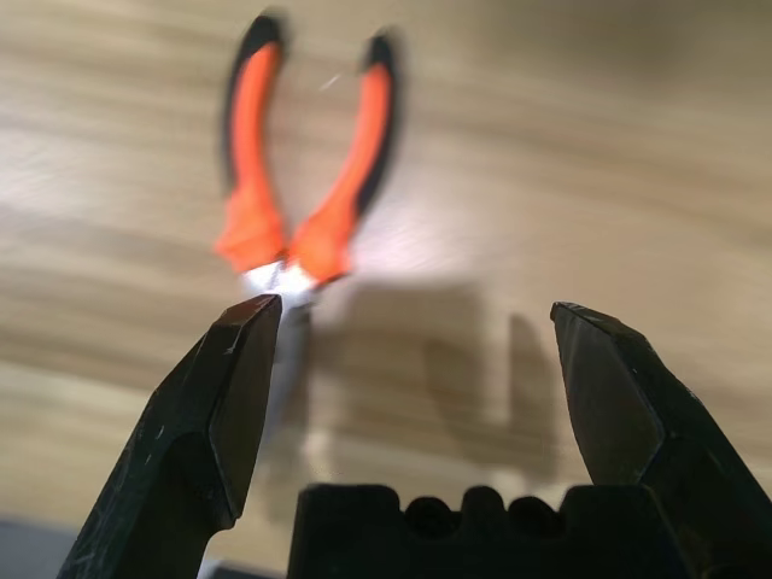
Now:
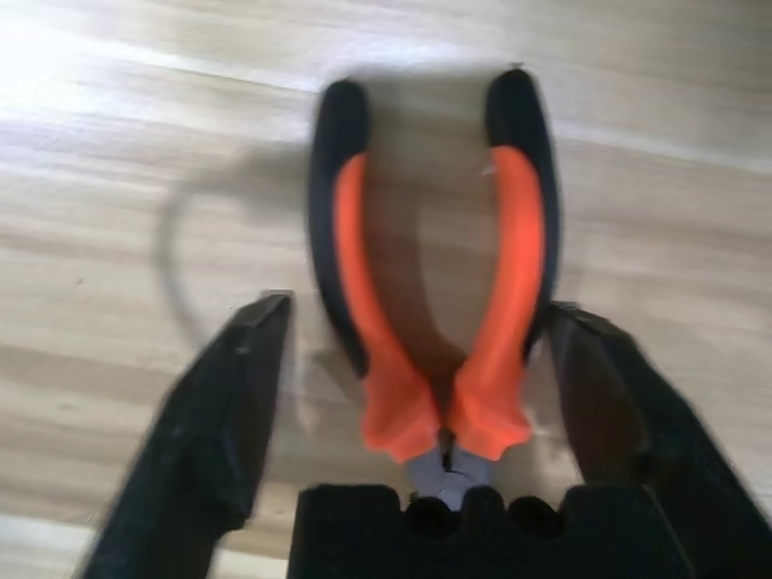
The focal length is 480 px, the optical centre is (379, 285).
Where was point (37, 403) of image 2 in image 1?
out of view
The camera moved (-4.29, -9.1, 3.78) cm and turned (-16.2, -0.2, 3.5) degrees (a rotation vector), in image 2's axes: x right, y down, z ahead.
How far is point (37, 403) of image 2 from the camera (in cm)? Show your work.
In image 1: out of view, so can't triangulate
Estimated depth ≈ 13.3 cm
